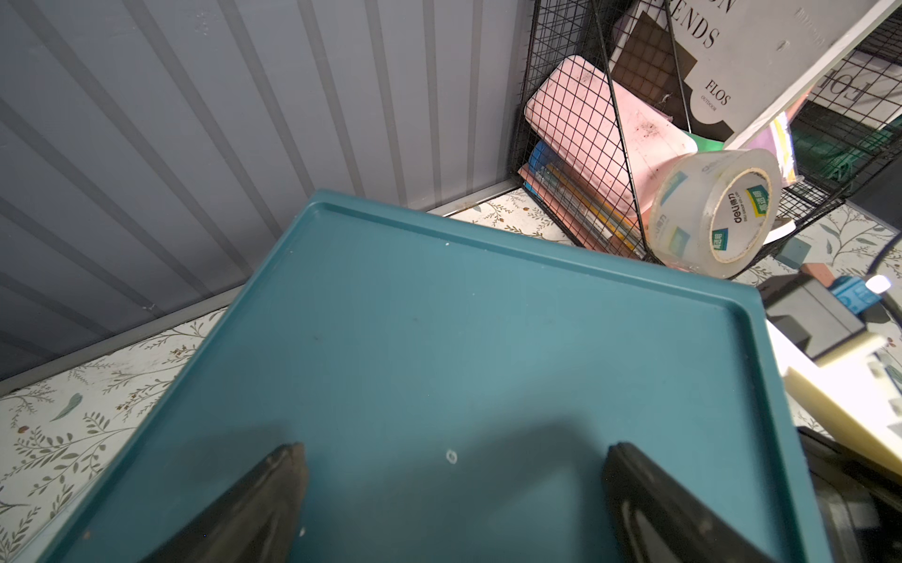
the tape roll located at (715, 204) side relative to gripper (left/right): right
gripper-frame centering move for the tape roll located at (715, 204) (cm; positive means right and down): (22.5, -2.1)
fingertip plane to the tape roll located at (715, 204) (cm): 20.3
